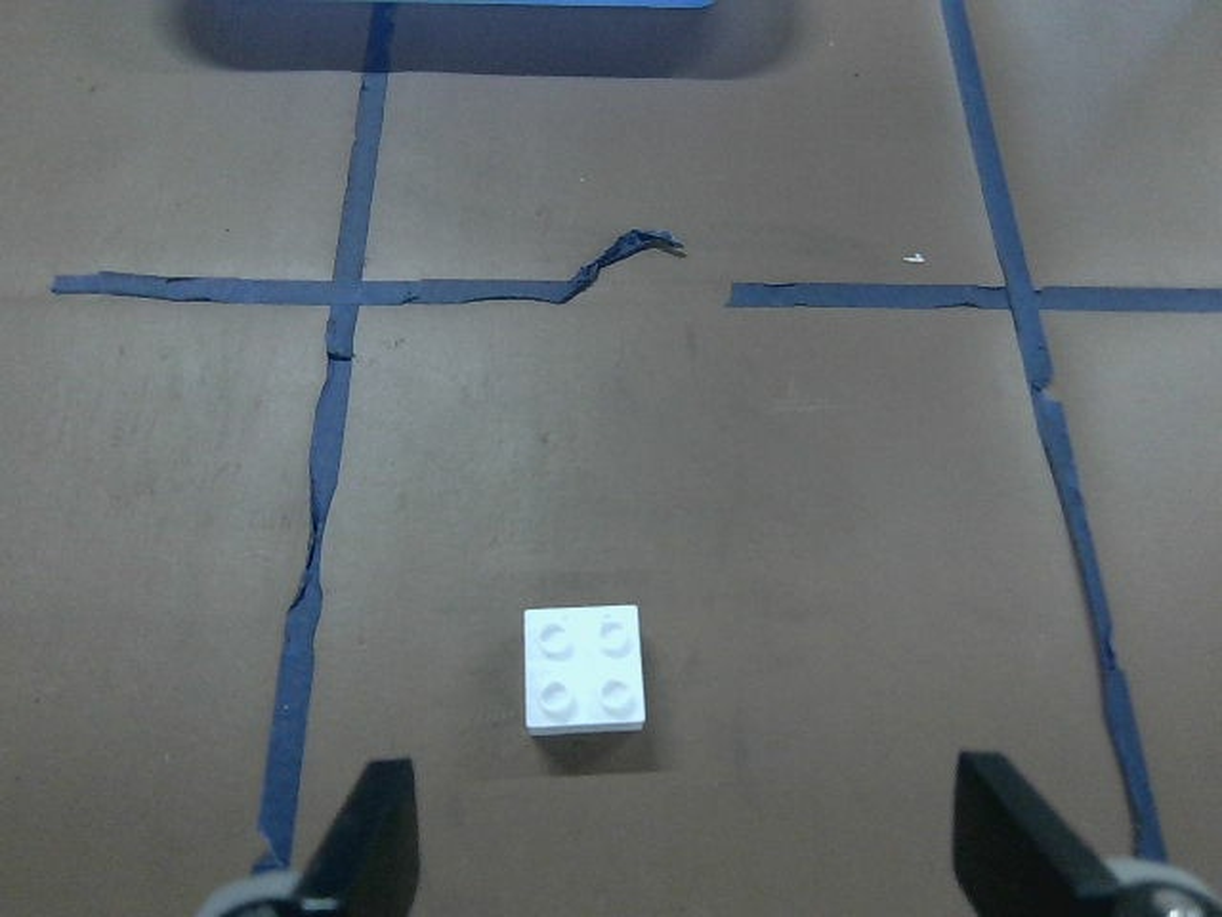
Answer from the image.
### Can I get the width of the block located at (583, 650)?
~3.1 cm

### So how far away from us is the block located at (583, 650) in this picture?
~24.1 cm

